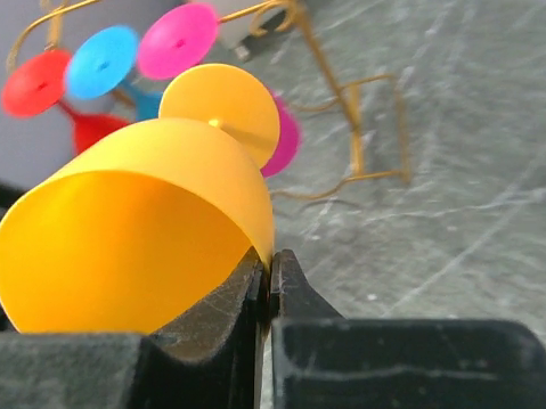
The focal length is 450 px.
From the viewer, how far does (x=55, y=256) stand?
15.4 cm

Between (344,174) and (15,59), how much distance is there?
22.56 inches

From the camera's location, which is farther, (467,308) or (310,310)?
(467,308)

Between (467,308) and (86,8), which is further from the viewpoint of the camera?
(86,8)

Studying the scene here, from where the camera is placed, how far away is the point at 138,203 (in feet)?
0.57

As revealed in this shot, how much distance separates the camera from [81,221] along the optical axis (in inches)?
6.37

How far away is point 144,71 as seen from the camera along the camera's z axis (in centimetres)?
36.1

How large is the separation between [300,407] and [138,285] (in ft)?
0.50

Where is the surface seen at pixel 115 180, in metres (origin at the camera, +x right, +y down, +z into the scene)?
(-0.058, -0.009, 0.168)

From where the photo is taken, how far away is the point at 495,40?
0.61m

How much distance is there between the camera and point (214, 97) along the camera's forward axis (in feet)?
0.89

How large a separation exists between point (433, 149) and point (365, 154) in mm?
94

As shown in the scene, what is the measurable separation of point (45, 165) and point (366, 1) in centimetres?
65.8

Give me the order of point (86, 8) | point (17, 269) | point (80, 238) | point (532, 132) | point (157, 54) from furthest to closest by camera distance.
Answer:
point (86, 8)
point (532, 132)
point (157, 54)
point (80, 238)
point (17, 269)

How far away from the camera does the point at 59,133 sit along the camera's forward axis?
86.1cm

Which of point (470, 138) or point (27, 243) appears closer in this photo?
point (27, 243)

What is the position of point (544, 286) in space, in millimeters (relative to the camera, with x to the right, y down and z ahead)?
(303, 92, 486)

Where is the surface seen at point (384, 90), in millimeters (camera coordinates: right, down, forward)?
(166, -169, 656)

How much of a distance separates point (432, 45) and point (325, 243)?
0.34 meters

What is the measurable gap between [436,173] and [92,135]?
416mm

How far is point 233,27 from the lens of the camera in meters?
0.69

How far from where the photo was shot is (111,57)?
0.39 meters

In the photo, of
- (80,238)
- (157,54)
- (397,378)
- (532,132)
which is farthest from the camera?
(532,132)
